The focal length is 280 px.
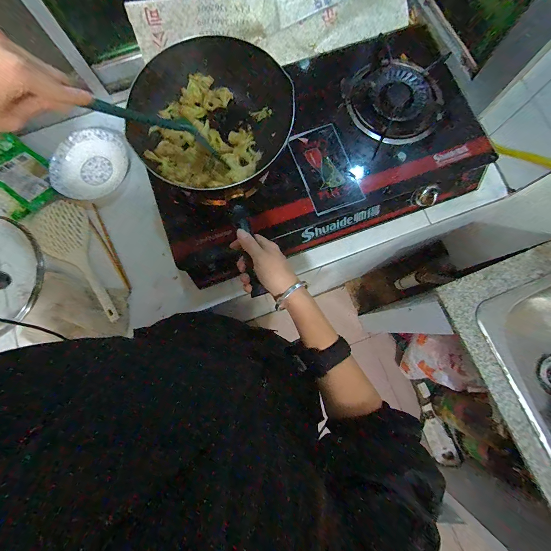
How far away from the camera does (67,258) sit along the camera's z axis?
63.4cm

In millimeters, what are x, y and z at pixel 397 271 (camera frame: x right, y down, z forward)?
(527, -16, 1206)

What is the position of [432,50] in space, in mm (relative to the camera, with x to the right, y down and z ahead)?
(333, -477, 592)

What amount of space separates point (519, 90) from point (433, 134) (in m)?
0.200

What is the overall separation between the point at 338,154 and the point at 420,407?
1.145 metres

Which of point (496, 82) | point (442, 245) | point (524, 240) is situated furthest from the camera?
point (442, 245)

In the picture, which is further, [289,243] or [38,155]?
[38,155]

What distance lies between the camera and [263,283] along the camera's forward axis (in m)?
0.381

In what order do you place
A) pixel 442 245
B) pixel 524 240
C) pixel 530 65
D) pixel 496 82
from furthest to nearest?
1. pixel 442 245
2. pixel 524 240
3. pixel 496 82
4. pixel 530 65

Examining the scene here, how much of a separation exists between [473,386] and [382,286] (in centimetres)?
49.1

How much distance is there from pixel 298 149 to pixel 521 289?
596 millimetres

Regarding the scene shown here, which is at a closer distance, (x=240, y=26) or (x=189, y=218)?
(x=189, y=218)

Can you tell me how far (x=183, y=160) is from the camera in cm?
49.8

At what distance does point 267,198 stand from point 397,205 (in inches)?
11.06

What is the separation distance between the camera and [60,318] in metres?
0.615

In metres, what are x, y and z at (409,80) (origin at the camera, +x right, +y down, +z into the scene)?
(0.284, -0.413, 0.591)

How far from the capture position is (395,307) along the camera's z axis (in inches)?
45.84

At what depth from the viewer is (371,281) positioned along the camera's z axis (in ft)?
4.216

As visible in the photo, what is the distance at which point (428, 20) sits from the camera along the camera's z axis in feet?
2.330

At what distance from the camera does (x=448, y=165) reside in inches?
22.78

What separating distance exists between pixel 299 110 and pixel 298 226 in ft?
0.826

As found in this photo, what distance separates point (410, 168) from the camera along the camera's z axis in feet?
1.904

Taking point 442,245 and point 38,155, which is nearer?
point 38,155
